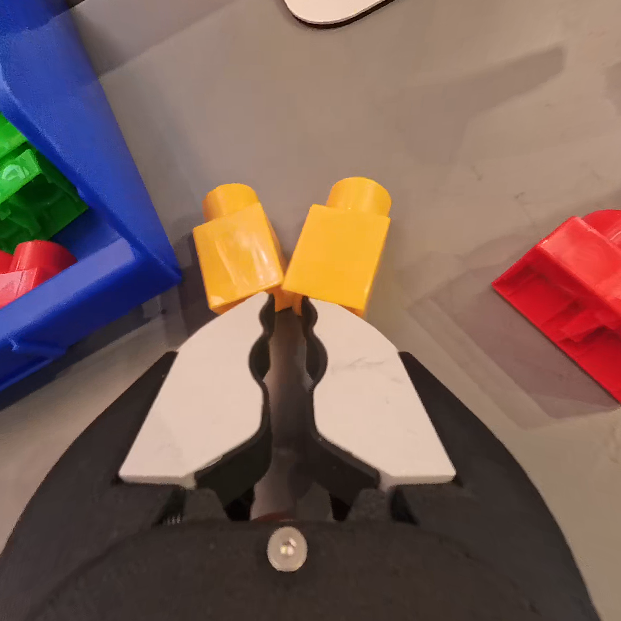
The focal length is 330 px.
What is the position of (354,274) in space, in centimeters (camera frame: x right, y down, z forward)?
(1.6, -1.3, 12.2)

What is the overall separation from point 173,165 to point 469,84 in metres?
0.16

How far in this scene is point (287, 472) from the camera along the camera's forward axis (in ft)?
0.44

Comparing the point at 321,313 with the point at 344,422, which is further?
the point at 321,313

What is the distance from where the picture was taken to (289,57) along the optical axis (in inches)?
7.61

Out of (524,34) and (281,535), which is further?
(524,34)

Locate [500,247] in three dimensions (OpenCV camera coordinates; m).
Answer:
(0.081, -0.027, 0.148)

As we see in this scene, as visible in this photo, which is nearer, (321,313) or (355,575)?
(355,575)

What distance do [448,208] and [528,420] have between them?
95 mm

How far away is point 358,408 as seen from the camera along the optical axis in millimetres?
77

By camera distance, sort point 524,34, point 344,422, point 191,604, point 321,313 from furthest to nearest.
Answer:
point 524,34
point 321,313
point 344,422
point 191,604

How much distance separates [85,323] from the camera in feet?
0.42

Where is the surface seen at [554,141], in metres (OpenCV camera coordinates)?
(0.108, -0.075, 0.157)

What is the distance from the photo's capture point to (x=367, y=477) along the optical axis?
0.208ft

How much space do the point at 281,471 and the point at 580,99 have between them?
0.700 ft

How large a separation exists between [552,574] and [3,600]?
0.08 metres

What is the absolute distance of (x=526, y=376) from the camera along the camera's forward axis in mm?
133

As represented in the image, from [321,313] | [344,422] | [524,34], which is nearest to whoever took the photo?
[344,422]

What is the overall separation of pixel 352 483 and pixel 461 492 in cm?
2.0

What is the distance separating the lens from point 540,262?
118 mm

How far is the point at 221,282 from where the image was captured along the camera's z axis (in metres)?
0.13

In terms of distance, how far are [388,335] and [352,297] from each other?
3.5 centimetres

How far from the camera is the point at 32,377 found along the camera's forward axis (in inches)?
6.46
